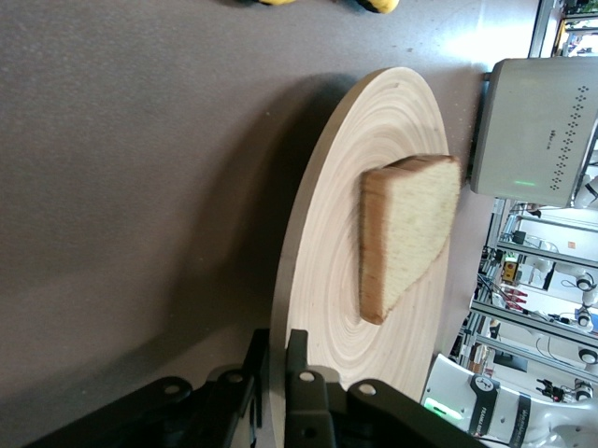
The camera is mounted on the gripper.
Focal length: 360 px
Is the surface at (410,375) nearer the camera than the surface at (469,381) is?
Yes
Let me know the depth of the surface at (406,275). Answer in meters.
The surface at (406,275) sits 0.287 m from the camera.
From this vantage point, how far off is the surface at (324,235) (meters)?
The estimated depth of the surface at (324,235) from the camera is 0.201 m.
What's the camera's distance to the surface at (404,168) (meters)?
The photo places the surface at (404,168) at a depth of 0.240 m.
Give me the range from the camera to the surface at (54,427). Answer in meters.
The surface at (54,427) lies at roughly 0.123 m from the camera.
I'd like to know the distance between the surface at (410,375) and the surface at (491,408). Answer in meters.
distance from the surface at (410,375) to the surface at (491,408) is roughly 0.565 m
